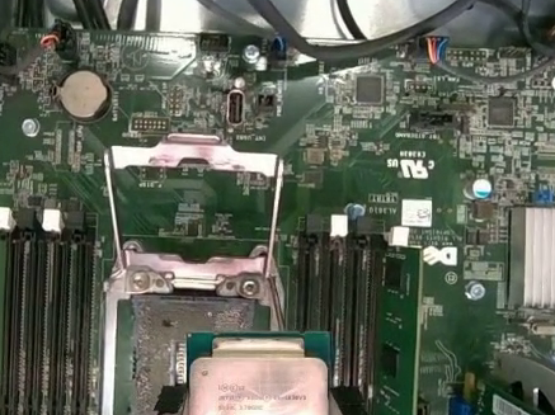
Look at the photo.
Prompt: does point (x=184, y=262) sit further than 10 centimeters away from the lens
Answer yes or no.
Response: yes

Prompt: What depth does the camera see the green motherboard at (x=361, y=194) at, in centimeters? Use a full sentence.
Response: The depth of the green motherboard at (x=361, y=194) is 22 centimeters.

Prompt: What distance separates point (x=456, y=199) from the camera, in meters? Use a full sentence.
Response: Relative to the camera, point (x=456, y=199) sits at a depth of 0.23 meters.

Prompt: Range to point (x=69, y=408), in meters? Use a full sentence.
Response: From the viewpoint of this photo, point (x=69, y=408) is 0.21 meters away.

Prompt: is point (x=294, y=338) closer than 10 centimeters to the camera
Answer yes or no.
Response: no

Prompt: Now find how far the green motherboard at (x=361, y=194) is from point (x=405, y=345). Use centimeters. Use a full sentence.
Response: The Euclidean distance from point (x=405, y=345) to the green motherboard at (x=361, y=194) measures 7 centimeters.

